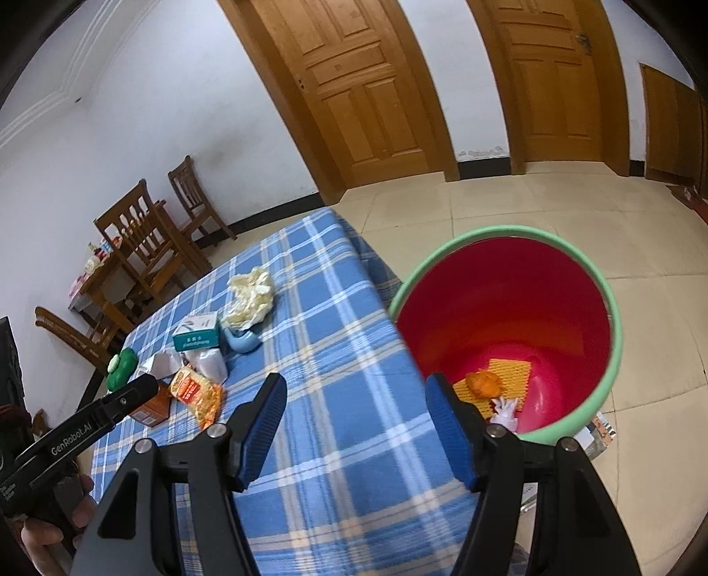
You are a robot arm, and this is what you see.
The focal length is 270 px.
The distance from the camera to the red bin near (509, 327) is 37.3 centimetres.
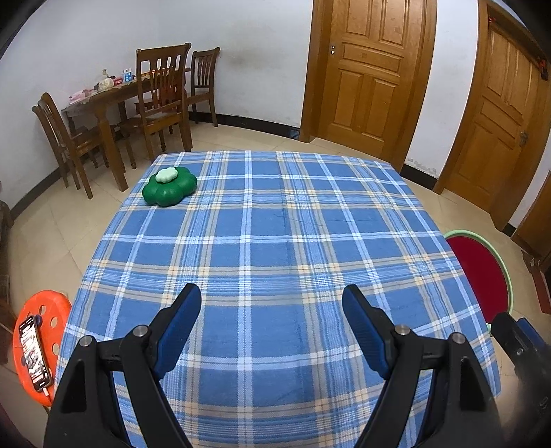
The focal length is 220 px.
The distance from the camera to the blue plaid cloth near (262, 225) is 29.3 centimetres.
